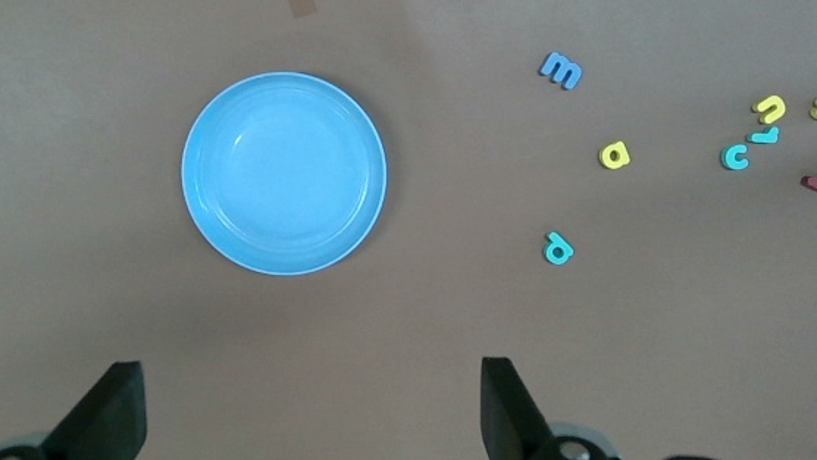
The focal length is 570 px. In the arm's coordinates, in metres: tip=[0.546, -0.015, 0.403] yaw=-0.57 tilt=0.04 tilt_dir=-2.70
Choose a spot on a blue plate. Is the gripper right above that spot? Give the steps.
Blue plate: at (282, 171)
Where the gripper would land: (350, 167)
Offset right in the image: about -0.067 m
Offset up in the image: about -0.004 m
Image right, in the arm's axes = (cos(yaw), sin(yaw)) = (cos(-0.57), sin(-0.57)) = (0.842, -0.540)
Image up, in the arm's axes = (-sin(yaw), cos(yaw)) = (0.540, 0.842)
Move = offset right * image right + offset up * image up = -0.067 * (0.842, -0.540) + (-0.004) * (0.540, 0.842) = (-0.059, 0.033) m
Target = tip + move = (0.546, -0.015) + (-0.059, 0.033) = (0.487, 0.018) m
Distance to move = sqrt((-0.059)^2 + 0.033^2) = 0.068 m
Lined up (within 0.02 m)? 0.068 >= 0.02, so no
